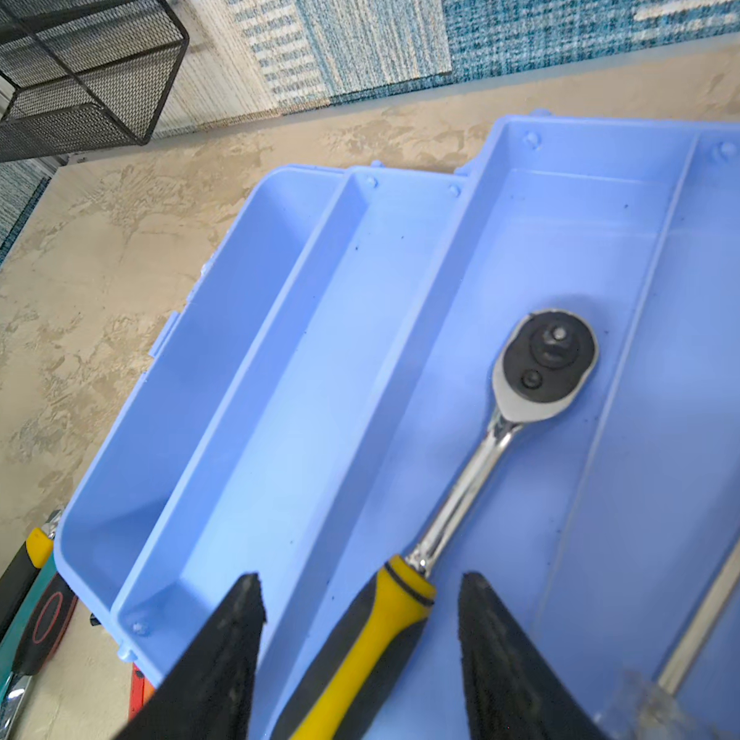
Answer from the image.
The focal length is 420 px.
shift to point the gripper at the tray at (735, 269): Right by 11.4 cm and up by 5.5 cm
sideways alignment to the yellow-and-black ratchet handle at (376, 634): Right by 0.5 cm
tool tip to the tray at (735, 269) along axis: 6.1 cm
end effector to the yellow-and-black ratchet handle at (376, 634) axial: 0.6 cm
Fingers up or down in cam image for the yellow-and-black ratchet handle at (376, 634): Down
